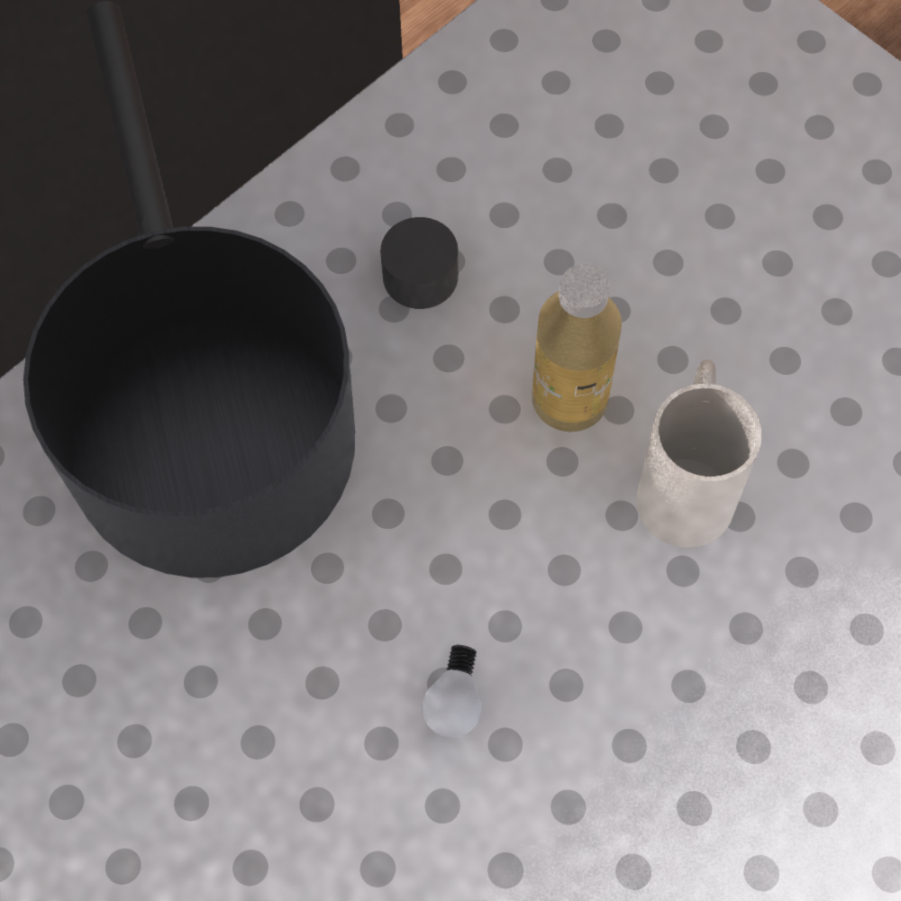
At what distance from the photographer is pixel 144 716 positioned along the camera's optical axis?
1.05 meters

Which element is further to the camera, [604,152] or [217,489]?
[604,152]

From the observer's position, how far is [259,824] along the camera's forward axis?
1025 millimetres

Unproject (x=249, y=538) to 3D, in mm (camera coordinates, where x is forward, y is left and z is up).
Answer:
(1041, 125, -55)

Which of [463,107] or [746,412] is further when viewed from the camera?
[463,107]

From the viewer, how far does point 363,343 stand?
1161 millimetres

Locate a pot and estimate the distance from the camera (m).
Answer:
(190, 377), 1.147 m

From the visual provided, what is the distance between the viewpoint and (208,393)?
3.747 feet

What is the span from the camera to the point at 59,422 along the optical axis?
109.3 cm

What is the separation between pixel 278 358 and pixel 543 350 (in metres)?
0.20

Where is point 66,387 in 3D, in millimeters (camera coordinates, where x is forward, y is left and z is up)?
(1103, 254, 41)

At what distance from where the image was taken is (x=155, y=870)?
101.5cm

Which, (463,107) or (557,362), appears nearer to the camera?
(557,362)

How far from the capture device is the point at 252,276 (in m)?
1.11

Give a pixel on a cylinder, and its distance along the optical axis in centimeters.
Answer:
(420, 262), 114.7 centimeters

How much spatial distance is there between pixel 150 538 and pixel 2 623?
130 millimetres

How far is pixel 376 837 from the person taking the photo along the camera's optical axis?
102.2 cm

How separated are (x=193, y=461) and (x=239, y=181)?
0.80m

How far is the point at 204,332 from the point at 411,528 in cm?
20.5
